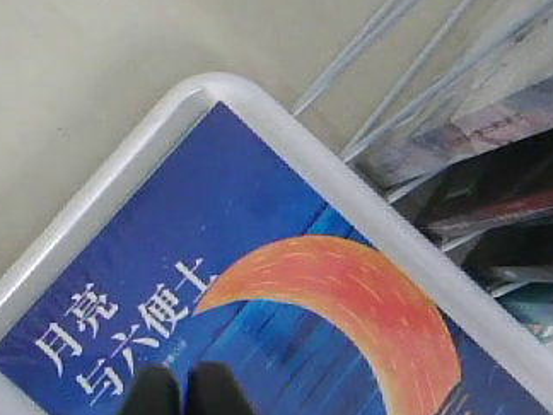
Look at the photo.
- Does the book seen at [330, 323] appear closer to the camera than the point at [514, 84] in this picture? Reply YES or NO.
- NO
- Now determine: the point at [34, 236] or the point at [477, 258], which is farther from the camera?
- the point at [477, 258]
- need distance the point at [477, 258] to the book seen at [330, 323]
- 8.1 centimeters
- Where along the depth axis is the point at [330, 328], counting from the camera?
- 37.4 centimeters
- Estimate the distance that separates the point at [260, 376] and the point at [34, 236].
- 11.3 centimeters
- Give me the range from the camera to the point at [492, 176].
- 34.7 centimeters
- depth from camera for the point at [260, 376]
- 36.3 centimeters
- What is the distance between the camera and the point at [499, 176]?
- 34.2 centimeters
